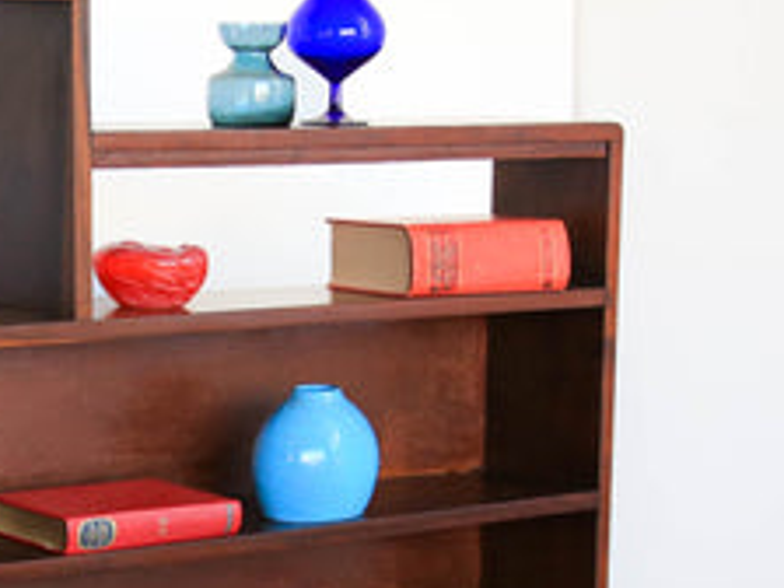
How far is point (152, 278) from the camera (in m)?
3.604
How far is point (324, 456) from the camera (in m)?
3.750
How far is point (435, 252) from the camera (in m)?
3.844
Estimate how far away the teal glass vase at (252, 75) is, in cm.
369.1
